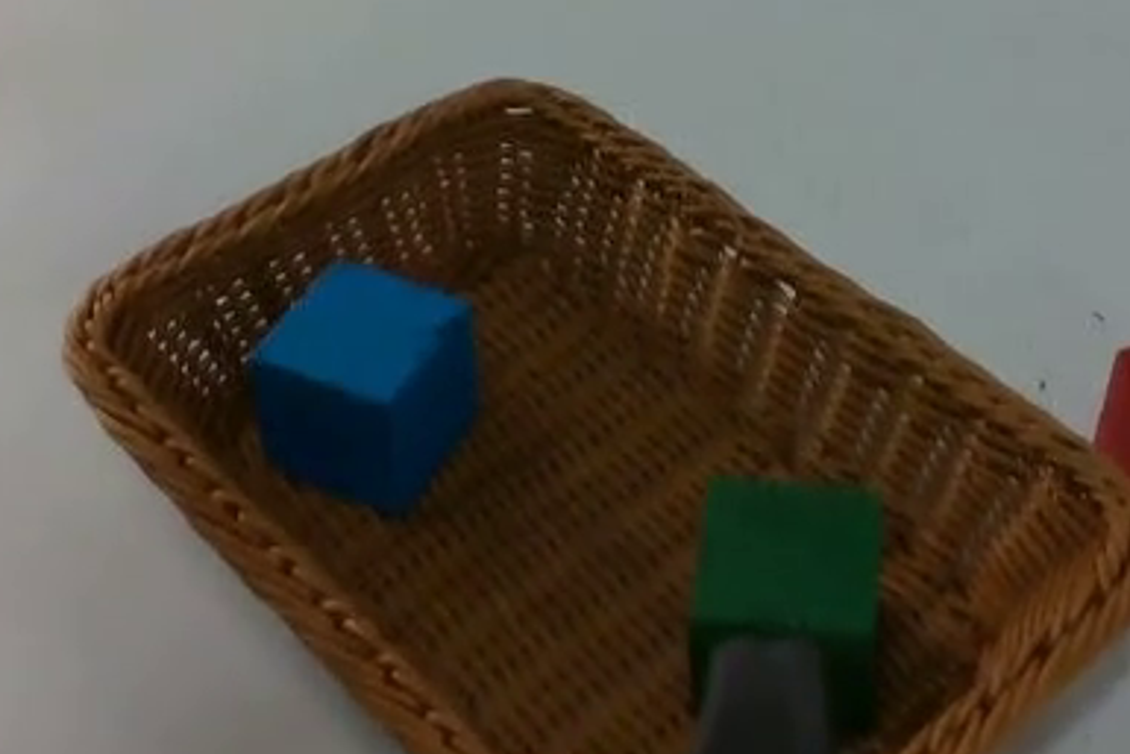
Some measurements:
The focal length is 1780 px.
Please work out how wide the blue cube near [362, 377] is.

Roughly 7.3 centimeters

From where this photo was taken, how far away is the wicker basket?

Roughly 59.3 centimeters

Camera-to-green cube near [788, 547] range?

Roughly 47.3 centimeters

